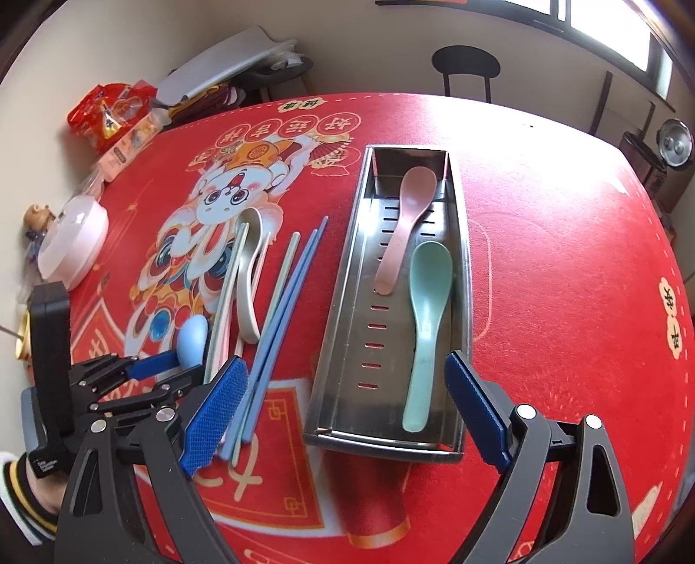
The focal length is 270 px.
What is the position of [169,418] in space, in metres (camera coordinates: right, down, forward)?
(-0.054, 0.041, 0.064)

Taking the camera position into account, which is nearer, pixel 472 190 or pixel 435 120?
pixel 472 190

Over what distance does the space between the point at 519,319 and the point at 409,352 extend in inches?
4.01

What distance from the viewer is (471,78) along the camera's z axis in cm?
77.1

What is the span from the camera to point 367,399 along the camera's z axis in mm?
187

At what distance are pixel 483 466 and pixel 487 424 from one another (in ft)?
0.417

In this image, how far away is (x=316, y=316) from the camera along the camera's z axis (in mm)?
227

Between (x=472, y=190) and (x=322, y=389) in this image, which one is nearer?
(x=322, y=389)

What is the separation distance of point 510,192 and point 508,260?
0.102 meters

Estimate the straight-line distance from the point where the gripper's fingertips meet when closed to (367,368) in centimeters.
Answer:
7.5

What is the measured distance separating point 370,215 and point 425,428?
0.198 meters

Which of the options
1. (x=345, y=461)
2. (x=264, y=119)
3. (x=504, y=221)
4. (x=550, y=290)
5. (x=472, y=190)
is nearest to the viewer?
(x=345, y=461)

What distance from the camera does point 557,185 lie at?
252 millimetres

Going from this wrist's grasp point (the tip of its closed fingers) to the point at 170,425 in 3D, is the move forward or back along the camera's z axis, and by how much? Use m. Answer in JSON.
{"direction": "back", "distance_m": 0.068}

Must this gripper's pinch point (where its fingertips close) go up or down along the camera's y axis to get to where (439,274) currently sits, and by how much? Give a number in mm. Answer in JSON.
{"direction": "up", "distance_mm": 48}

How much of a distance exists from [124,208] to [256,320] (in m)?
0.474

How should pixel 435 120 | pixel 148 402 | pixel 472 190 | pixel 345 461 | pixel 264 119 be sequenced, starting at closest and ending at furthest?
1. pixel 148 402
2. pixel 345 461
3. pixel 472 190
4. pixel 435 120
5. pixel 264 119

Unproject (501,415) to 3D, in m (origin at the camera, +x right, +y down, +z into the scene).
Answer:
(0.051, 0.040, 0.068)

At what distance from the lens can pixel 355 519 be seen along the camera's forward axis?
14.4 centimetres

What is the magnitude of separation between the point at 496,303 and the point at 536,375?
7.2 centimetres

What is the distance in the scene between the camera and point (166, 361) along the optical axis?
211 mm

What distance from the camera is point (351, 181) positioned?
11.86 inches

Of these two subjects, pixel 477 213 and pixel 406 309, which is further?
pixel 477 213

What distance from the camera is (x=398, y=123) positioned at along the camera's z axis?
0.352 m

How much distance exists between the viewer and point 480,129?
0.325 m

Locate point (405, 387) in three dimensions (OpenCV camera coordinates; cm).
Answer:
(4.6, 7.4, 18.6)

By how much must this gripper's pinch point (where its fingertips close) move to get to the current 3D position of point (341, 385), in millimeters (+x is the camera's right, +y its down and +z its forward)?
(-2, 37, 65)
